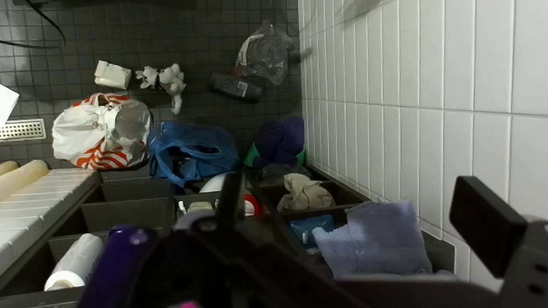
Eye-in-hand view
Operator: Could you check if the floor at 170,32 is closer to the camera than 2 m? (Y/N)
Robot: Y
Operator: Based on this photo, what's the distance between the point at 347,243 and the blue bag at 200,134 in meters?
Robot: 0.81 m
